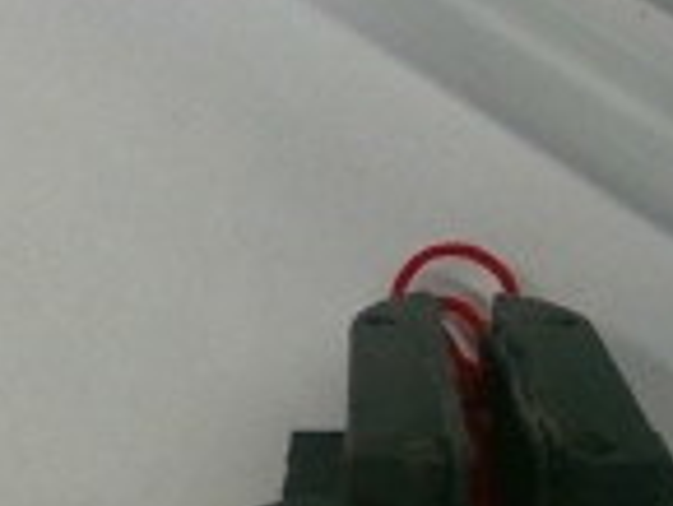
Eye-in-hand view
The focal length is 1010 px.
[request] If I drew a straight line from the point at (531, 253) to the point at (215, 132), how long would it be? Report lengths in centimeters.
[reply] 4.2
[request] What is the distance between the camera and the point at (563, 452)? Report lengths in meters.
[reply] 0.072
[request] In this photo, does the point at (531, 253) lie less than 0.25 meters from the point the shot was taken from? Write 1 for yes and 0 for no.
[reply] 1
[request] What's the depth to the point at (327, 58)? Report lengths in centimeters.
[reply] 12.9
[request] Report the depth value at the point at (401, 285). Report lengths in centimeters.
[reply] 11.7
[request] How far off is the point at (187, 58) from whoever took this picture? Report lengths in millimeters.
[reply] 131
